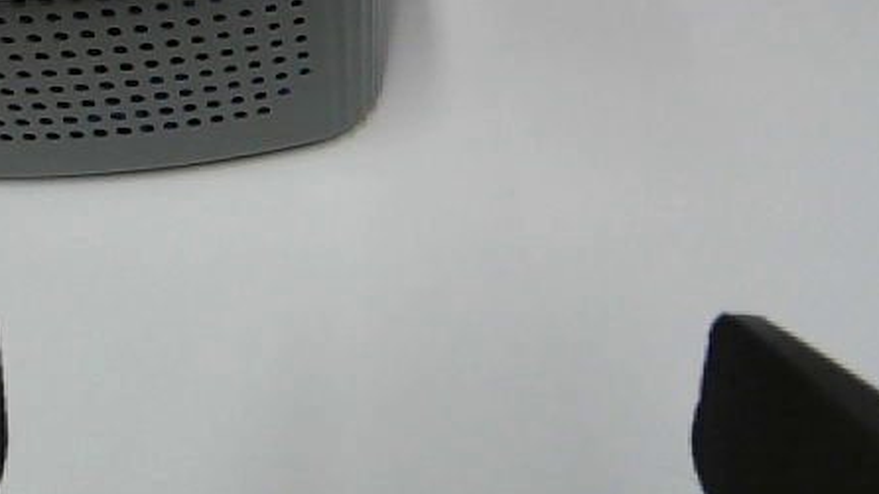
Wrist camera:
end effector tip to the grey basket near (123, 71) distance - 28.4 cm
